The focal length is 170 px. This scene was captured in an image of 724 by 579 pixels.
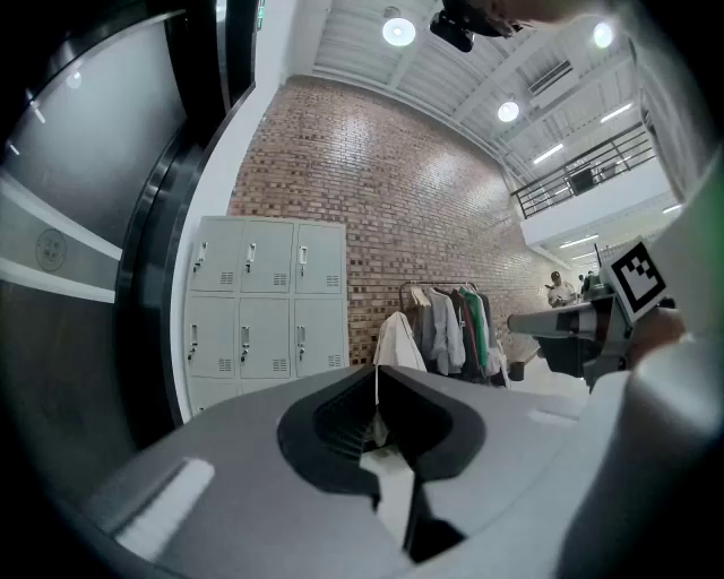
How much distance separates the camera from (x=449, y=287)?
1.496m

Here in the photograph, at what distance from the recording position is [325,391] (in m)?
0.073

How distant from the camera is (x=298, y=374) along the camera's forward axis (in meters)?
0.740

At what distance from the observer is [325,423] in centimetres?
6.2

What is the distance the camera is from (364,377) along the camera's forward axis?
0.092 meters

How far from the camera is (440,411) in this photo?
0.057 meters

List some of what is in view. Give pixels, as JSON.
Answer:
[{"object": "lockers", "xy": [268, 312]}]
